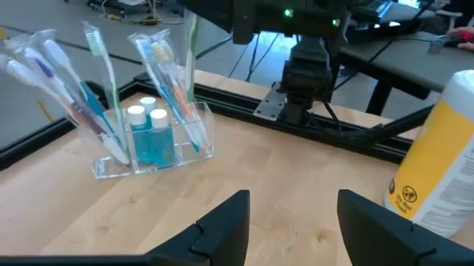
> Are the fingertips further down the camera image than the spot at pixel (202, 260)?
no
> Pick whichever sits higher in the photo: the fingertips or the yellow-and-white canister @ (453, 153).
the yellow-and-white canister @ (453, 153)
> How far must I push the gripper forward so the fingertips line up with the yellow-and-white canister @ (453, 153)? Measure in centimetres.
18.9
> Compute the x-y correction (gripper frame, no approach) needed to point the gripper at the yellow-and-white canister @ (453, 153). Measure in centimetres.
right: 20.1 / down: 5.1
